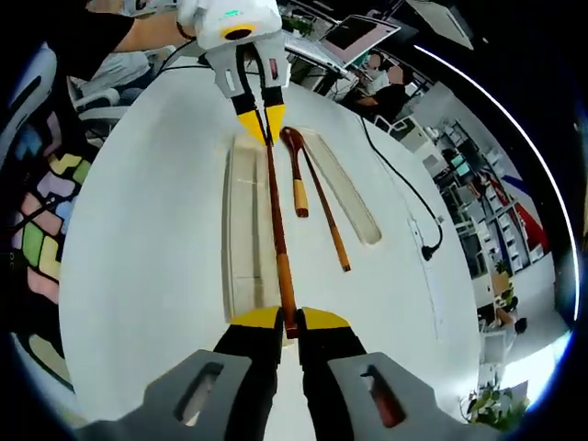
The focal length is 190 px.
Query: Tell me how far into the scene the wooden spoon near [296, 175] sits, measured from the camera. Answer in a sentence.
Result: The wooden spoon near [296, 175] lies at roughly 0.260 metres from the camera.
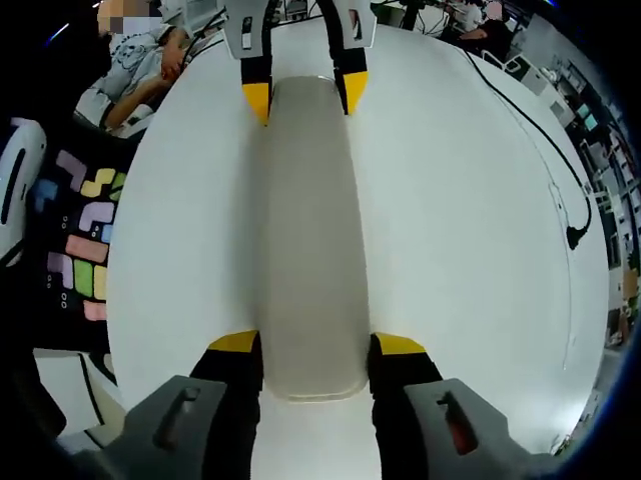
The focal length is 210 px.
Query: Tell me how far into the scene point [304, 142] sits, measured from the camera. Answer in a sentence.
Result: Point [304, 142] lies at roughly 0.117 metres from the camera.
